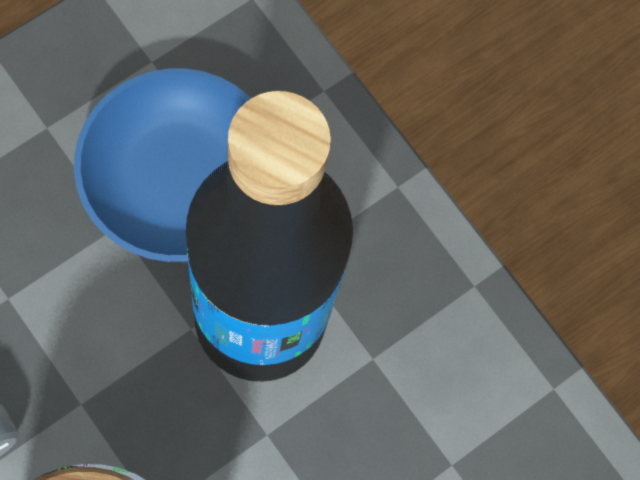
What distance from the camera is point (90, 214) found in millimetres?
611

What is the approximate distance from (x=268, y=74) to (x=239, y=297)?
0.204 metres

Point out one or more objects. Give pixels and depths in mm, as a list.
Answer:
- bottle (268, 241): 449 mm

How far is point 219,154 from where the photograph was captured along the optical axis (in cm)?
63.9

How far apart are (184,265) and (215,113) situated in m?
0.073

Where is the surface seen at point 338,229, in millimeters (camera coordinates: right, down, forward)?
(6, -4, 475)

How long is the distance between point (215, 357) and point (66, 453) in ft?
0.255

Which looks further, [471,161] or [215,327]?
[471,161]

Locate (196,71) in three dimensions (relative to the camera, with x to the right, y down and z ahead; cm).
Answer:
(-5.7, -7.8, 63.4)

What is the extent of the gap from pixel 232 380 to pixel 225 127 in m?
0.119

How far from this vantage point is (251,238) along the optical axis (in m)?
0.450

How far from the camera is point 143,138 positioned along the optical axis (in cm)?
63.9

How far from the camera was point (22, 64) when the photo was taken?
65.0cm

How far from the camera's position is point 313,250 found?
0.462 m

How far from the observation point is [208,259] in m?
0.475

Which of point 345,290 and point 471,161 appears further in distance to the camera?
point 471,161

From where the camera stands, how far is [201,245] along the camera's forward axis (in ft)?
1.560
